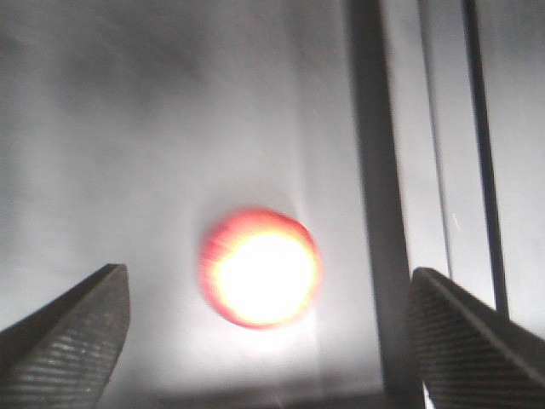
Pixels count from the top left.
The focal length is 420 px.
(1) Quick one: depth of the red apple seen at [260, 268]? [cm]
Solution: 25.2 cm
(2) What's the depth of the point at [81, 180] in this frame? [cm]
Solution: 30.6 cm
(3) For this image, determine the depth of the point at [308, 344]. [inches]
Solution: 12.5 in
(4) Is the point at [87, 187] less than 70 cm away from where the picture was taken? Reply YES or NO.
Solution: YES
